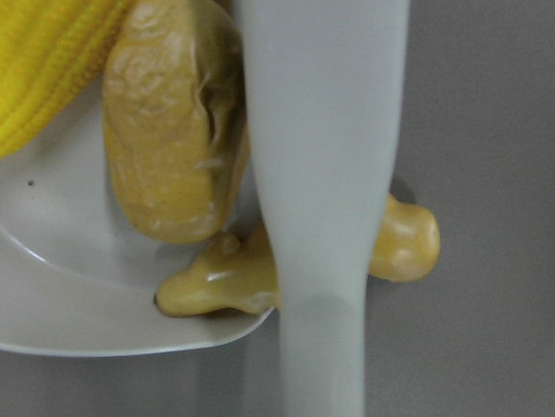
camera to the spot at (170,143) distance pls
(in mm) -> 152
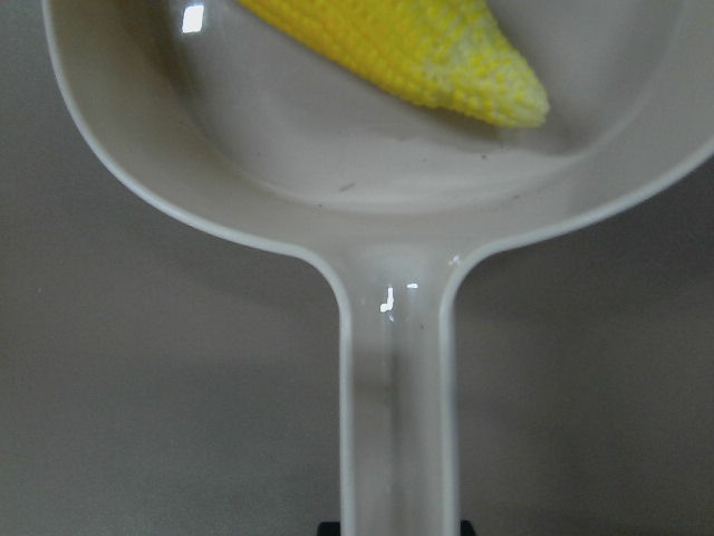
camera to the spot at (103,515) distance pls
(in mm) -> 280
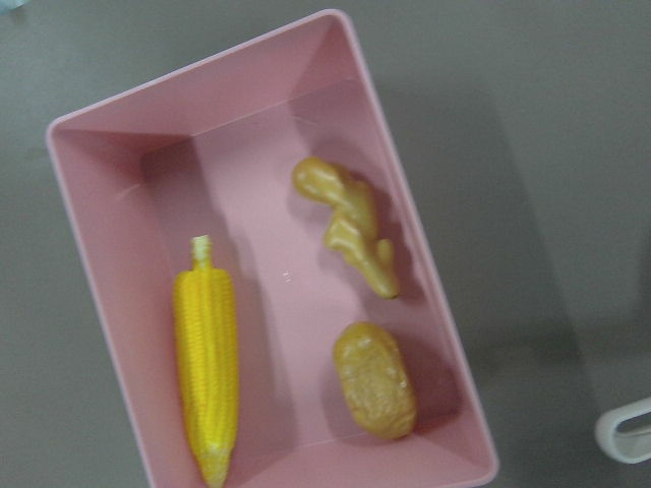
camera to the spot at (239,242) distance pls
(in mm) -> 431
